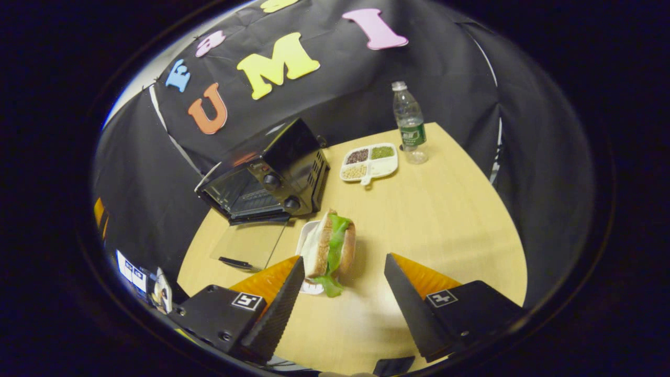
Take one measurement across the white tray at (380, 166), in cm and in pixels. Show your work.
Real size ≈ 16.2 cm
Opposite edges: (340, 171), (397, 158)
Size in pixels = √((397 − 340)² + (171 − 158)²) = 58 px
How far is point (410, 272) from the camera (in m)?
0.103
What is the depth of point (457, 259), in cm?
18.7
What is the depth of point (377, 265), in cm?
24.4
